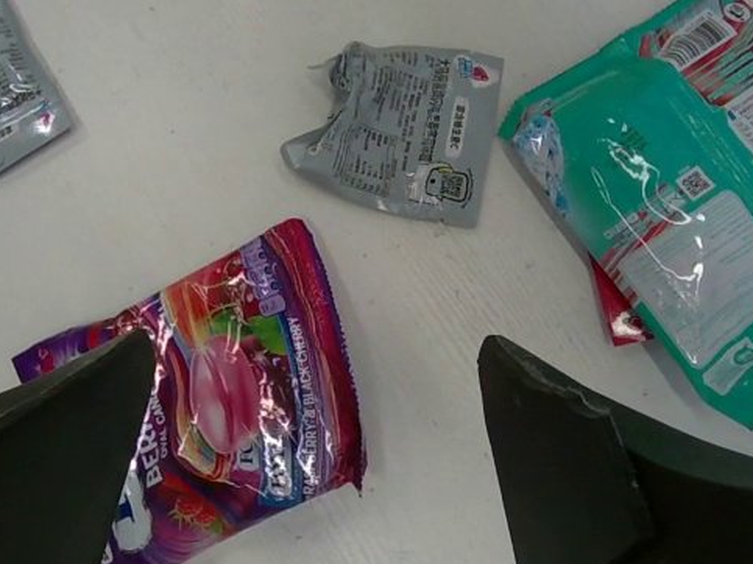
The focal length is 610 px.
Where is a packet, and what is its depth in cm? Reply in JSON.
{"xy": [251, 424], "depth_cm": 27.5}
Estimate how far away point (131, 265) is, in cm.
32.4
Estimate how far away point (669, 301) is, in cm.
26.8
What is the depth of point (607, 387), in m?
0.294
